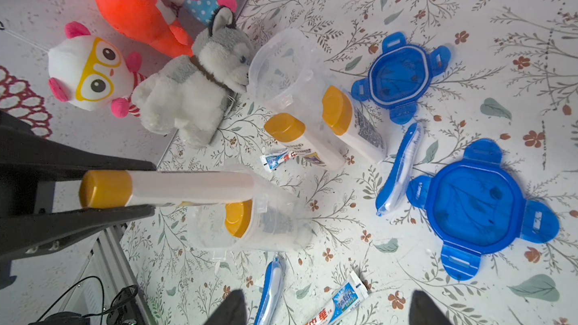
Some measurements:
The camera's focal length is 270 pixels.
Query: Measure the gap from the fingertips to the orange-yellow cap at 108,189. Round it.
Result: ~6 inches
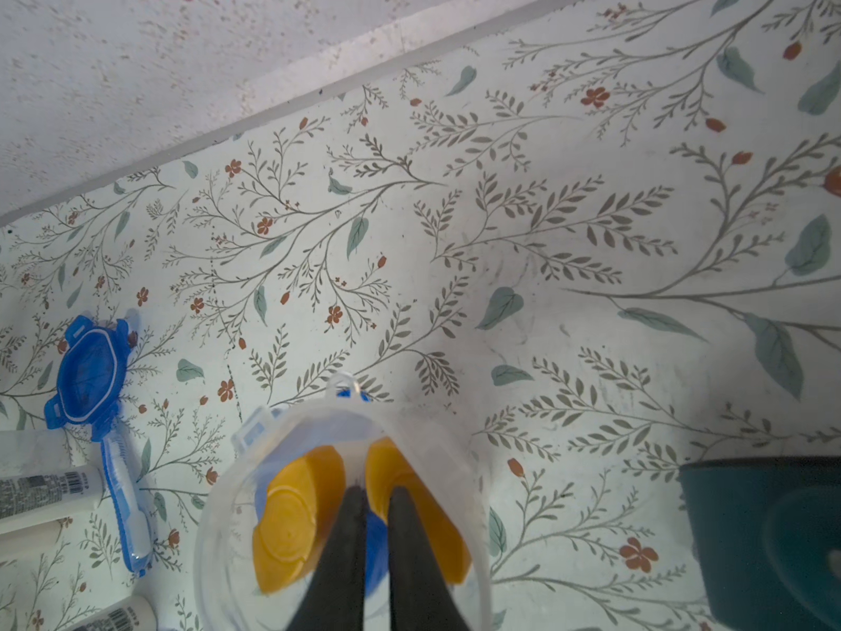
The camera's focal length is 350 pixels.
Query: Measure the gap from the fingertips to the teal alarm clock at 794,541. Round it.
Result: ~5 inches
